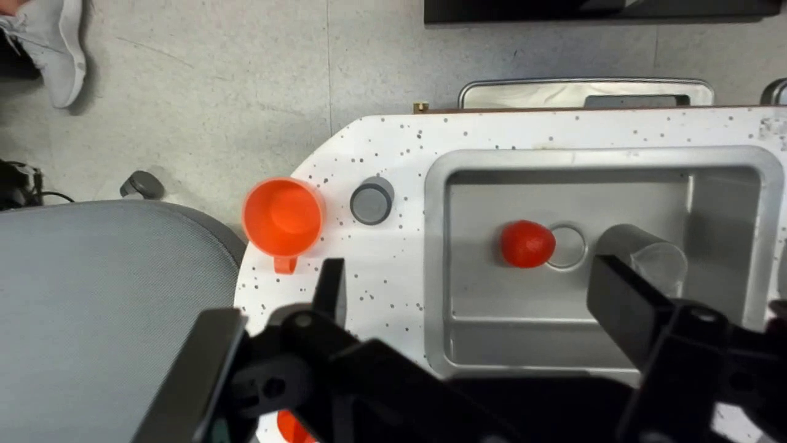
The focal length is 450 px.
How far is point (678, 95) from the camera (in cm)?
42.0
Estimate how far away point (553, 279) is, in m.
0.40
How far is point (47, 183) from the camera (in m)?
0.94
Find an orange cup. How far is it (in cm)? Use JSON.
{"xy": [283, 215], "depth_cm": 34.8}
